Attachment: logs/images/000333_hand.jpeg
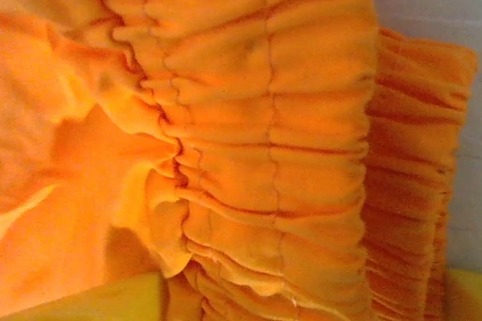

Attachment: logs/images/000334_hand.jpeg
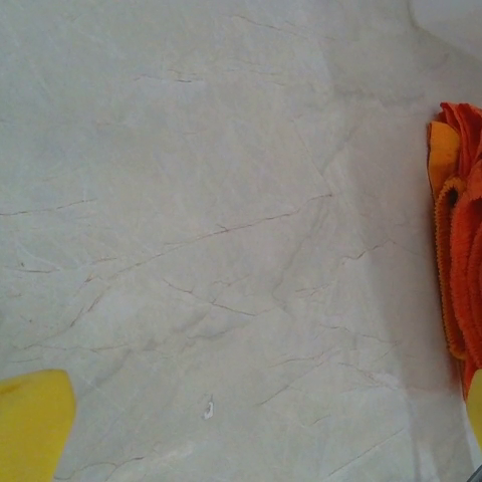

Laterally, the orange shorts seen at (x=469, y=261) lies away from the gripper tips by seven inches to the right.
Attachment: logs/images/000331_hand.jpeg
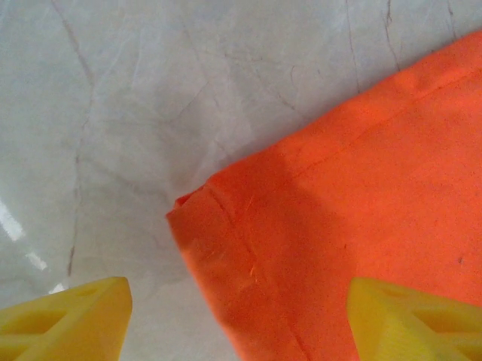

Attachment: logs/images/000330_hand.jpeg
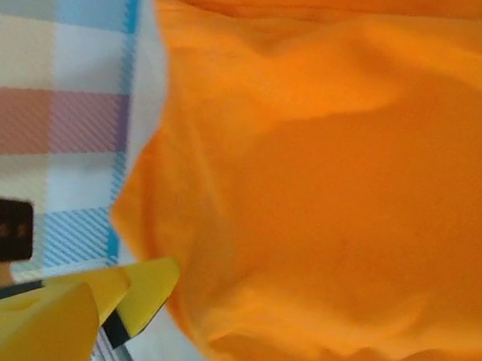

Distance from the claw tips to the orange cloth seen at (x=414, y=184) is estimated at five inches.
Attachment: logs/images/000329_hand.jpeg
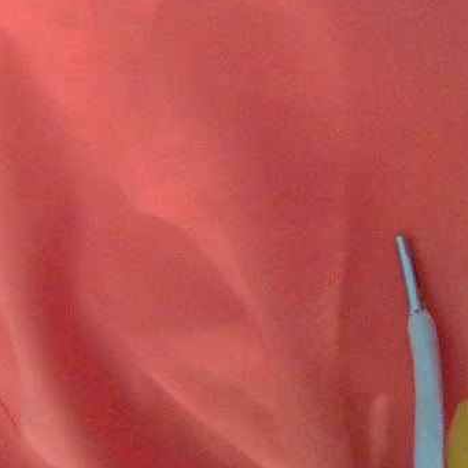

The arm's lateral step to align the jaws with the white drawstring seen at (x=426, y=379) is two inches to the right.
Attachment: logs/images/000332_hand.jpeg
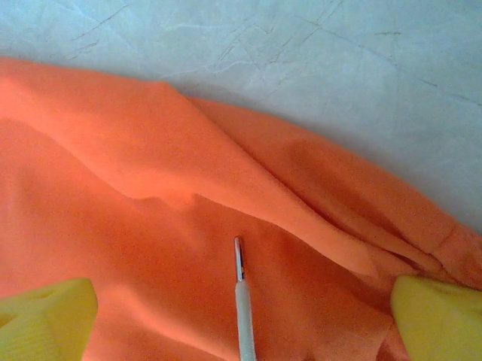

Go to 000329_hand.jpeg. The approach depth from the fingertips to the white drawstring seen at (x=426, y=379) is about one inch.
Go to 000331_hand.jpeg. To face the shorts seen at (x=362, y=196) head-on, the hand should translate two inches to the right and one inch up.
